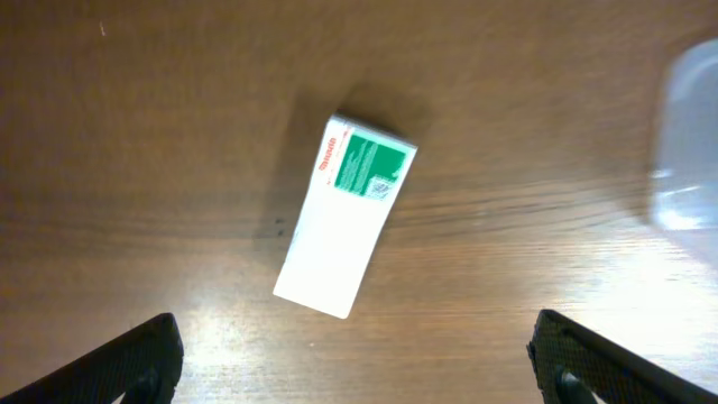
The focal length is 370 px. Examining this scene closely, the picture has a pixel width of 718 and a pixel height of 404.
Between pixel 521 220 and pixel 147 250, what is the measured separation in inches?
10.63

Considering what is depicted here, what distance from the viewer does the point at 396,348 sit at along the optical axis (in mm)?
280

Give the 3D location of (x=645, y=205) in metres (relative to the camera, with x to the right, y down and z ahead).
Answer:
(0.184, 0.002, 0.233)

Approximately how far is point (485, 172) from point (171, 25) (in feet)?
0.71

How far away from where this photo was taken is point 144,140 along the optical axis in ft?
0.81

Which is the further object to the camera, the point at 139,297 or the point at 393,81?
the point at 139,297

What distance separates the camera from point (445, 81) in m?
0.22

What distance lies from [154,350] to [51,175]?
0.840 feet

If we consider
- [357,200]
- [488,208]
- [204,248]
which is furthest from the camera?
[204,248]

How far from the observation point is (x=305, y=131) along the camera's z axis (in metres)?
0.24

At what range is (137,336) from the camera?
0.08 metres

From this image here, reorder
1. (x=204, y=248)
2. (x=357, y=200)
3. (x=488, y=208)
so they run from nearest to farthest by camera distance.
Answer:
(x=357, y=200) → (x=488, y=208) → (x=204, y=248)

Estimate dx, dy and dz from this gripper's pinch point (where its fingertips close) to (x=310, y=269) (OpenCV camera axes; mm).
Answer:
(-31, 9, 138)

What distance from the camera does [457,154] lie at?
233 millimetres

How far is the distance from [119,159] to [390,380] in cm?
26.1

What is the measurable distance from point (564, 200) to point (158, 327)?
23.7cm

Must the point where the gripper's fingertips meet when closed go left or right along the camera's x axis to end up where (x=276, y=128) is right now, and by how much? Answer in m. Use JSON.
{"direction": "left", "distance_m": 0.054}

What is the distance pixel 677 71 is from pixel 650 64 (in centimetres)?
1.6

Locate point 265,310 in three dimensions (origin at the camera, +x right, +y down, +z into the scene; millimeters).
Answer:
(-73, 82, 280)

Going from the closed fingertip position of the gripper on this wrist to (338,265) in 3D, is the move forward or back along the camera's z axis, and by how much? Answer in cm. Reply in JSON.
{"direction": "forward", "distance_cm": 13.5}

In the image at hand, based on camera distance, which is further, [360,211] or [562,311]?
[562,311]

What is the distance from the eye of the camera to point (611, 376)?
6.7 cm

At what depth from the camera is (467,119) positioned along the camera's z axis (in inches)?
8.91

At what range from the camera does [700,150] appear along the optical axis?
0.722 ft

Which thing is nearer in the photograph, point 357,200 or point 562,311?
point 357,200

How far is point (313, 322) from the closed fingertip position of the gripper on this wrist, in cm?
19.6

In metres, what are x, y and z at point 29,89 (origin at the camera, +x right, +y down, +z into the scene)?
(-0.223, -0.077, 0.243)
